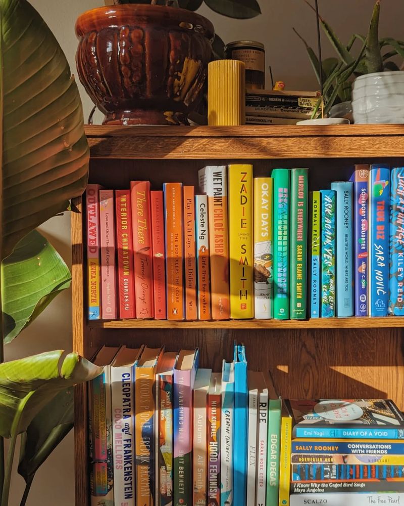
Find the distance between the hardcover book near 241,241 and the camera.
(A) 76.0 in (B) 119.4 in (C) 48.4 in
C
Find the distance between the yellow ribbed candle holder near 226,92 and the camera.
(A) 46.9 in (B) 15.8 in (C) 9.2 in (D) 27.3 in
A
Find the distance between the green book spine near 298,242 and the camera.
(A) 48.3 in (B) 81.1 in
A
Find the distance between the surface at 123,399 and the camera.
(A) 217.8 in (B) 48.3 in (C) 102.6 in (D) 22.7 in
B
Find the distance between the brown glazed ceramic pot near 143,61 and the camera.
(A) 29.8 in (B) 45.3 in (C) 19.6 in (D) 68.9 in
B
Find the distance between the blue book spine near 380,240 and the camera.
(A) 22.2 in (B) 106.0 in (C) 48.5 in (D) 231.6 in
C
